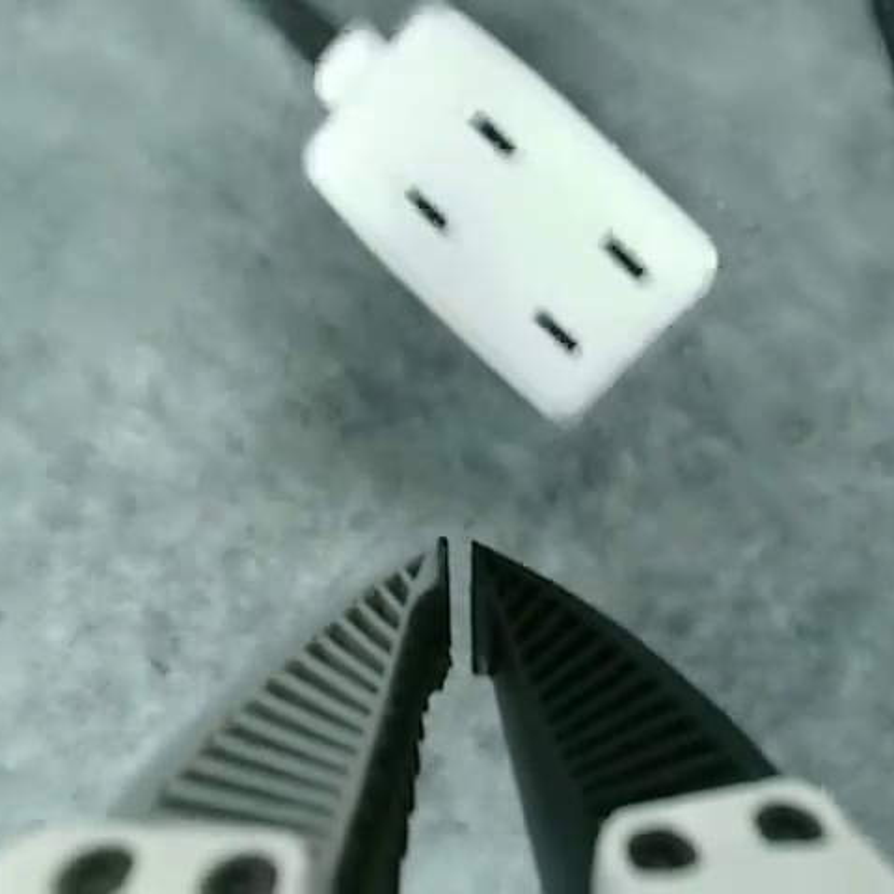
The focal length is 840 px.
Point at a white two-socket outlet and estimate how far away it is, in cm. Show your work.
Position in the image: (464, 172)
Endpoints: (333, 47), (647, 347)
Apparent span = sqrt((647 - 333)**2 + (347 - 47)**2) = 434 px
Actual span ~ 5.7 cm
Distance = focal length * actual span / apparent span = 840 * 5.7 / 434 = 11.0 cm
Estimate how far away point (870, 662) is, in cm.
13.1
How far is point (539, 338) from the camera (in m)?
0.104
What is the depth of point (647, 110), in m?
0.117
